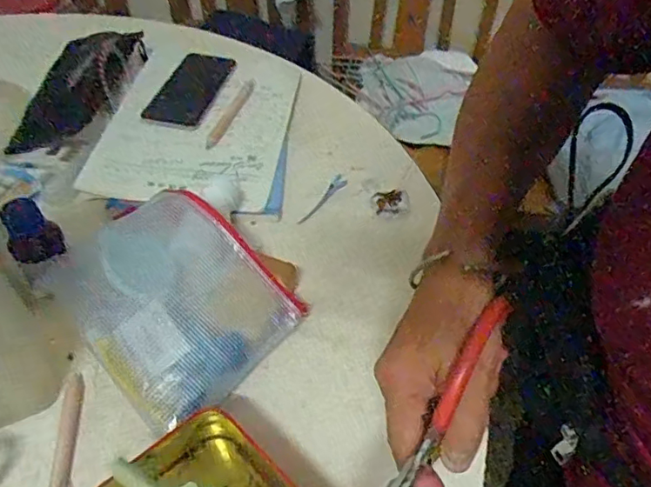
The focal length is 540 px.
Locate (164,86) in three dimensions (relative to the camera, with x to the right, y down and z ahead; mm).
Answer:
(-213, -208, 715)

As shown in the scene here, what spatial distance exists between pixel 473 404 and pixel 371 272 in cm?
24.5

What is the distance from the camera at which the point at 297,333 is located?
1.611 feet

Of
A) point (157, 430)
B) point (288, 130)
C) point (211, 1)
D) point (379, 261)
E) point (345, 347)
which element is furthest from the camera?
point (211, 1)

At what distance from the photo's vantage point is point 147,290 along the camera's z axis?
461 millimetres

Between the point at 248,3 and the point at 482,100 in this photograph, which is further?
the point at 248,3

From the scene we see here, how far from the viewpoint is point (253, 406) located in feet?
1.47

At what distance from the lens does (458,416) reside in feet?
0.99

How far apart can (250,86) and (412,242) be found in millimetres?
315

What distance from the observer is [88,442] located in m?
0.42

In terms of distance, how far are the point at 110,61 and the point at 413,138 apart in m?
0.64

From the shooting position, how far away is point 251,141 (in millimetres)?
641

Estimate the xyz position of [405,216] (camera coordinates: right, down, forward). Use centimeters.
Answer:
(8.6, -2.9, 58.0)

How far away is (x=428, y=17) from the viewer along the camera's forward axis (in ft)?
3.87

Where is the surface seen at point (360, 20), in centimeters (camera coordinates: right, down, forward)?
(8.4, -52.9, 127.9)

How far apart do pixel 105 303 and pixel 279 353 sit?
154 millimetres

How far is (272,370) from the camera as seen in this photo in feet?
1.54

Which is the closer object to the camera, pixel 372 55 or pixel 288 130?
pixel 288 130

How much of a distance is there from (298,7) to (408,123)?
13.81 inches

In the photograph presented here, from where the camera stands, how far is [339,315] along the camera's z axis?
1.665ft

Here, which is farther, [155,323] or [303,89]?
[303,89]

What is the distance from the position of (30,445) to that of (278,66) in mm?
562

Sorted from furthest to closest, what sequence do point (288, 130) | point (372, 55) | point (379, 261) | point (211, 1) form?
point (372, 55) → point (211, 1) → point (288, 130) → point (379, 261)
